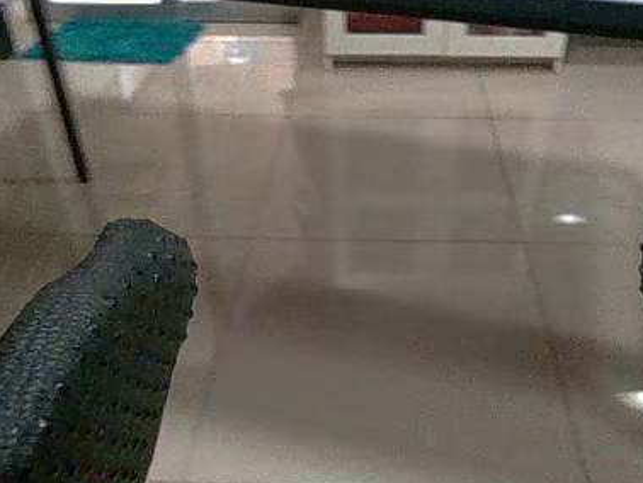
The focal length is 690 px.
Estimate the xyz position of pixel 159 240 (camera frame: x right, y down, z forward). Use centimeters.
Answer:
(-2.2, 0.0, 9.3)

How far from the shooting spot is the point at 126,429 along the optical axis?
0.080m

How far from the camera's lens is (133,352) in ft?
0.268

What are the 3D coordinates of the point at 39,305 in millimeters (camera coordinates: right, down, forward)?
(-30, 7, 75)

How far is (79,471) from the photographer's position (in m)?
0.070

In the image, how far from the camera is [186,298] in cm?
9.9

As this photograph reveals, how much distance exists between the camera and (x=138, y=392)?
0.273ft

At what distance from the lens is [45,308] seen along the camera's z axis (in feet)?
0.246

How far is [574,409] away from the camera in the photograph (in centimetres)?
92.2

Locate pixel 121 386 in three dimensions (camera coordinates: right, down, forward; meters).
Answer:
(-0.022, 0.016, 0.079)

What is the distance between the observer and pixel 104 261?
0.279 ft

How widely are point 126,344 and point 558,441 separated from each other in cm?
90.8

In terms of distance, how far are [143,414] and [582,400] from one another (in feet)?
3.117

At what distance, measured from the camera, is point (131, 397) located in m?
0.082
